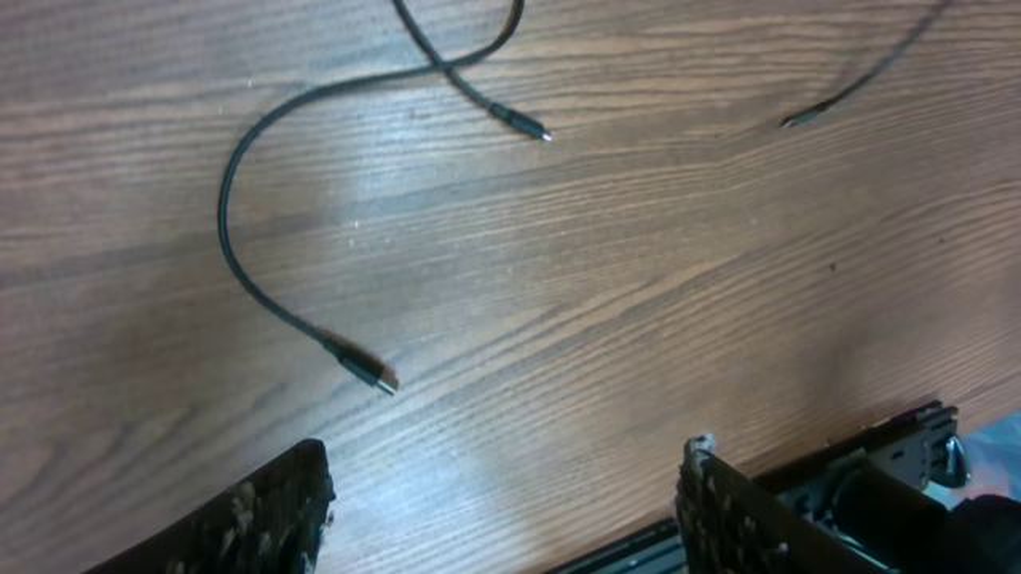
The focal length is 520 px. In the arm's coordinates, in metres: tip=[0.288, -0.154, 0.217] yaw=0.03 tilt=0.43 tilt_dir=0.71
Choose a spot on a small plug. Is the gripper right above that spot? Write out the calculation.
Small plug: at (512, 117)
Spot straight below the gripper: (379, 275)
Error right in the image ≈ 0.081 m
Error up in the image ≈ 0.093 m
Image right, in the arm's axes = (cos(yaw), sin(yaw)) = (cos(0.03), sin(0.03)) = (1.000, 0.030)
Image up, in the arm's axes = (-sin(yaw), cos(yaw)) = (-0.030, 1.000)
Move = error right * image right + error up * image up = 0.081 * (1.000, 0.030) + 0.093 * (-0.030, 1.000) = (0.078, 0.095) m
Goal = tip + move = (0.288, -0.154) + (0.078, 0.095) = (0.366, -0.059) m
Distance to move = sqrt(0.078^2 + 0.095^2) = 0.123 m
Lined up (within 0.02 m)? 0.123 >= 0.02, so no
